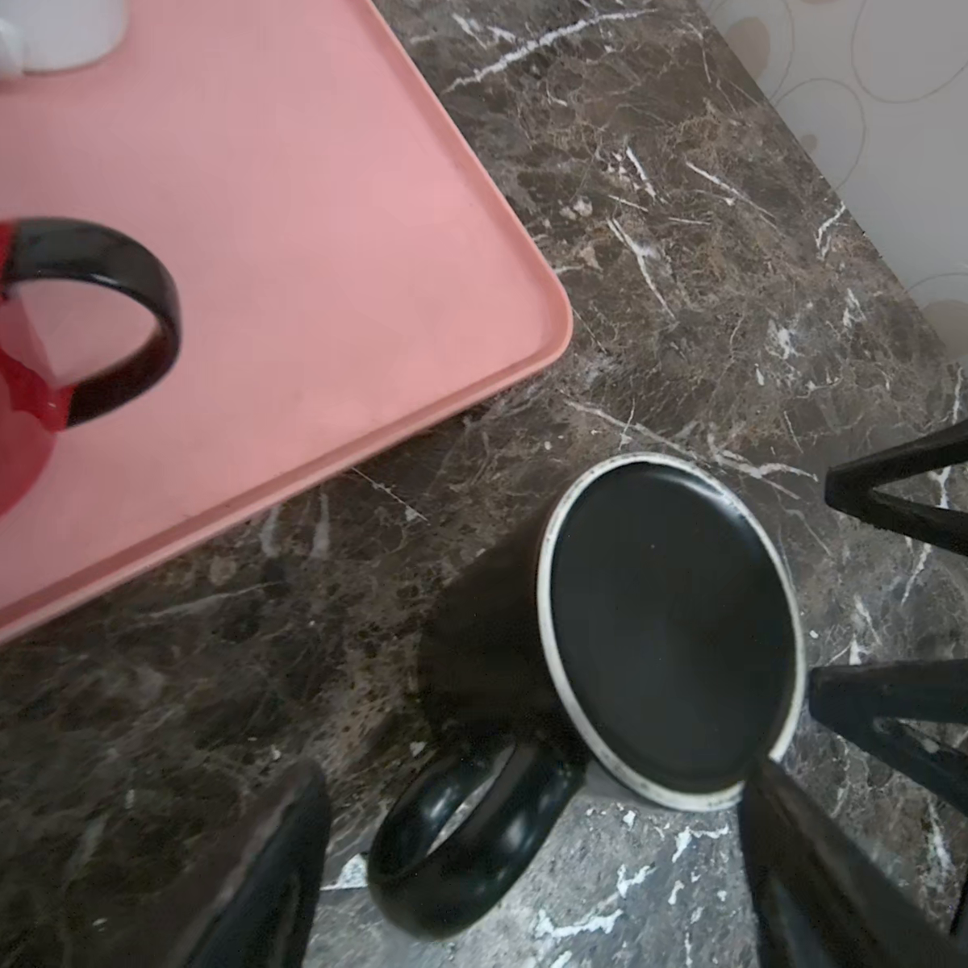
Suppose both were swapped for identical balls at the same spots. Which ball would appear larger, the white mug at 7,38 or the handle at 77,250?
the handle
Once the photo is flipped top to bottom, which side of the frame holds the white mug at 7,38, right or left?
left
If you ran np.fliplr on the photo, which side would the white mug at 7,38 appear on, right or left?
right
